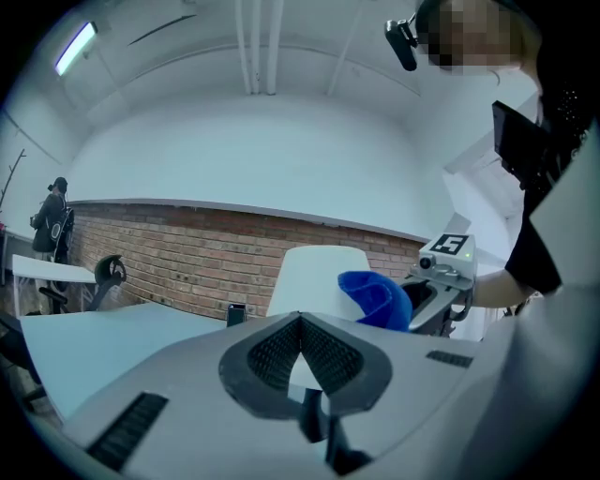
- Camera-to-point (337, 124) range? Use m.
= 1.083
- From this vantage point, how far off is the cloth near (375, 299)? Use m.
= 0.122
- Does point (302, 204) or point (396, 322) sit farther from the camera?
= point (302, 204)
- I want to know how far point (425, 282) is from the camera. Use m.
= 0.163
- Out of point (334, 347) and point (186, 227), which is closer in?
= point (334, 347)
- What's the distance to point (194, 156) from the camera position? Use m.
= 0.801
